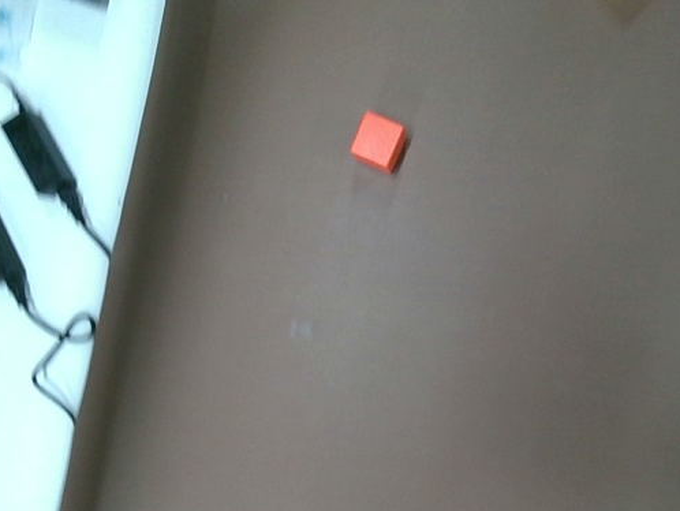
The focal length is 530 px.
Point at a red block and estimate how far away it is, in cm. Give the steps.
Position in the image: (378, 142)
Endpoints: (356, 132), (402, 151)
Apparent size = √((402 - 356)² + (151 - 132)²) = 50 px
Real size ≈ 5.7 cm
Depth = focal length × real size / apparent size = 530 × 5.7 / 50 = 60.4 cm
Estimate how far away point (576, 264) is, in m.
0.634
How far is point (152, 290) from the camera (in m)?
0.707
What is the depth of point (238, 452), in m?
0.719
